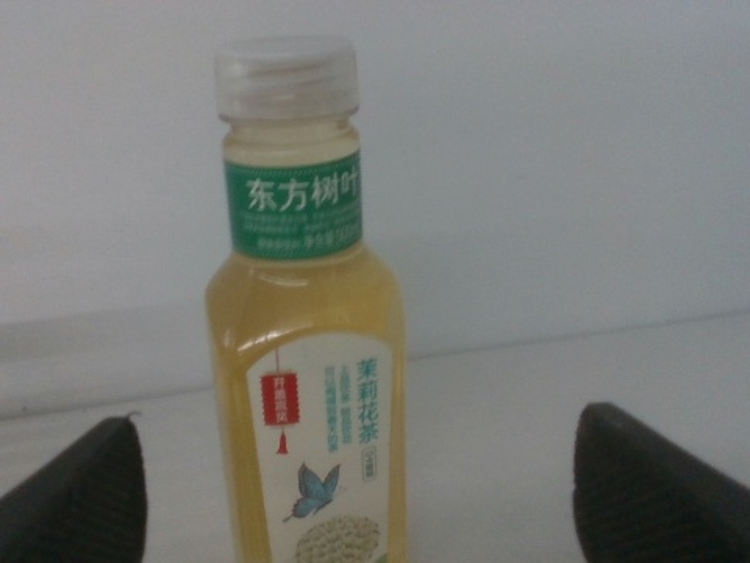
Question: Current distance from fingertips to the tea bottle located at column 302, row 360, in inches? Tell me briefly.
Answer: Estimated at 3.5 inches.

